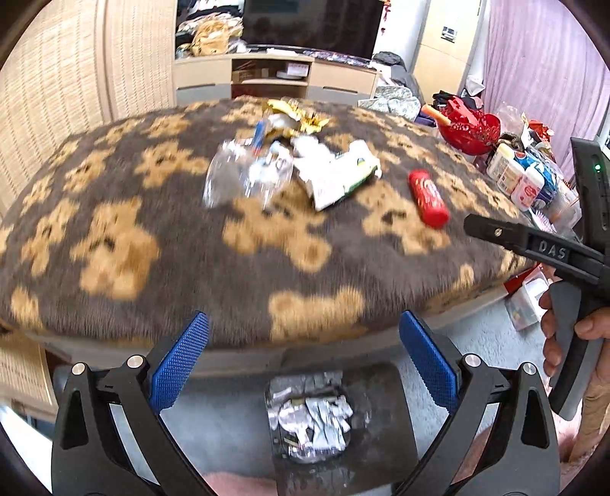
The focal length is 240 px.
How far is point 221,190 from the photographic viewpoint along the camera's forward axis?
8.40 inches

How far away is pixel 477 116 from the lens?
517mm

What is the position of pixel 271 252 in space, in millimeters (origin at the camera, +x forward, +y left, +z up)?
(198, 29, -6)

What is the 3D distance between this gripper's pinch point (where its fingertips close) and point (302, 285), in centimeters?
5.2

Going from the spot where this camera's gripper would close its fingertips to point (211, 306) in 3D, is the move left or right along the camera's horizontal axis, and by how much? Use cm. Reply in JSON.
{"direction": "left", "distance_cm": 6.9}

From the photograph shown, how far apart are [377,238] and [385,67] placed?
1.938 m

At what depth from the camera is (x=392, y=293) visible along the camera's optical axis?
19.2cm

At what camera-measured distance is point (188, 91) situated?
44.41 inches

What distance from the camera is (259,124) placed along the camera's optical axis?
29.3 centimetres

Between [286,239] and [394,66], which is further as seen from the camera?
[394,66]

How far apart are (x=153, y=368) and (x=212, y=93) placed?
5.334 feet

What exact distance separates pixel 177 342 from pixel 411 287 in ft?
0.625

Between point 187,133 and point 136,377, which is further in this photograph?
point 187,133

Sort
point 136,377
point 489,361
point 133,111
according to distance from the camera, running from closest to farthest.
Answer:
point 136,377 → point 489,361 → point 133,111

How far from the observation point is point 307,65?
1.202 meters

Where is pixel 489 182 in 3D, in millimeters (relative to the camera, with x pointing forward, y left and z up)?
(401, -422, 144)

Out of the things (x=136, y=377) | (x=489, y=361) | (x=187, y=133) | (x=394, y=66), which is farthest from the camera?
(x=394, y=66)

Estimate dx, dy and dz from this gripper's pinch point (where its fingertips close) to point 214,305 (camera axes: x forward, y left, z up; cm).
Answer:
(3.0, 6.7, -0.9)

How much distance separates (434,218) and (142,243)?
0.310 meters

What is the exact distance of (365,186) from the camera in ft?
0.928

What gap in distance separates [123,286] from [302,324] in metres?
0.154

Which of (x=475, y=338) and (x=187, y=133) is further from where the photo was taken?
(x=475, y=338)

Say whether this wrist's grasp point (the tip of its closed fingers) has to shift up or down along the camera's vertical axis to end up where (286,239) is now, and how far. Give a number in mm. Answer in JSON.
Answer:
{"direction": "up", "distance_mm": 40}

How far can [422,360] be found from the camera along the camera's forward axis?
0.265 feet

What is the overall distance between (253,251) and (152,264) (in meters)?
0.091

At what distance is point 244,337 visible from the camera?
16.3 centimetres

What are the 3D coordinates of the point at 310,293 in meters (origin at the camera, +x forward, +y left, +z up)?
(0.179, -0.004, -0.037)
